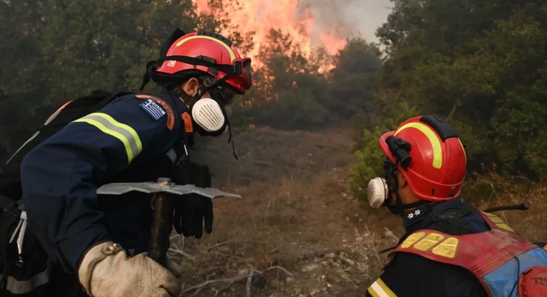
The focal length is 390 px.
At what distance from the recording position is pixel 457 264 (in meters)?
1.52

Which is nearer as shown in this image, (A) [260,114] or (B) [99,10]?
(B) [99,10]

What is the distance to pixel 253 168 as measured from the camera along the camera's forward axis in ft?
54.2

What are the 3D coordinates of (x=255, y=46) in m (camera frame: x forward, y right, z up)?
(24.97, -1.12, 6.62)

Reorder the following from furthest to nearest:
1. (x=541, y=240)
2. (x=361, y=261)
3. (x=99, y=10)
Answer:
(x=99, y=10), (x=361, y=261), (x=541, y=240)

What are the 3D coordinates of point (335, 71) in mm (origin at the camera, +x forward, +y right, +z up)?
(29453, 4763, 5962)

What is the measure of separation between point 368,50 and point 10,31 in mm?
23876

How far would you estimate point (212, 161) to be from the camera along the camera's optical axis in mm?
16502

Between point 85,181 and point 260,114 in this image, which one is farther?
point 260,114

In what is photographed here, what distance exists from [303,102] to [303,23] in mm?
8431

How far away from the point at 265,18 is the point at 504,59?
1920cm

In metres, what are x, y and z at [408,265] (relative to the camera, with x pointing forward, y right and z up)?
(1.67, 0.59, -0.51)

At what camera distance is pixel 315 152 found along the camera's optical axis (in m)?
18.6

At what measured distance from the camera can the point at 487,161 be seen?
8.71 meters

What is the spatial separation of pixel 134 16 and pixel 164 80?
42.6ft

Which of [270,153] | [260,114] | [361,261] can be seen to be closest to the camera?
[361,261]

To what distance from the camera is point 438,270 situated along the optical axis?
1.59 metres

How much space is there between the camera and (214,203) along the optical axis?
429 inches

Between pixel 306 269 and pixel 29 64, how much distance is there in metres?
11.3

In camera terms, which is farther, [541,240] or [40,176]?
[541,240]

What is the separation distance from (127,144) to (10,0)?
15973 mm

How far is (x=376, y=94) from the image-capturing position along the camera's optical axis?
41.1 feet

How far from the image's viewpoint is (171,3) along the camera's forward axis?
45.6 feet
